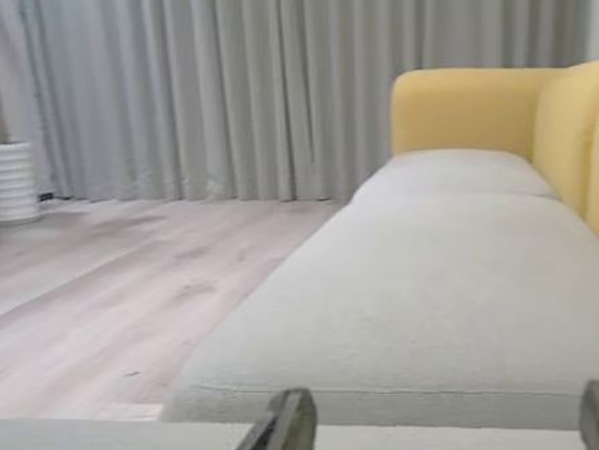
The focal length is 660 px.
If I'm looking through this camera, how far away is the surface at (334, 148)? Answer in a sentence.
From the lens, the surface at (334, 148) is about 388 cm away.
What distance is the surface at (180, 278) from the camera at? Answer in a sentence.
In this image, the depth of the surface at (180, 278) is roughly 235 cm.
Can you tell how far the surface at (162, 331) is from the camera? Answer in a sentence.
The distance from the camera to the surface at (162, 331) is 182 cm.
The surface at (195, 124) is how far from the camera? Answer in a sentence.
From the viewpoint of this photo, the surface at (195, 124) is 403 cm away.
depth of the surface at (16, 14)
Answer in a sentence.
The scene depth at the surface at (16, 14) is 413 cm.
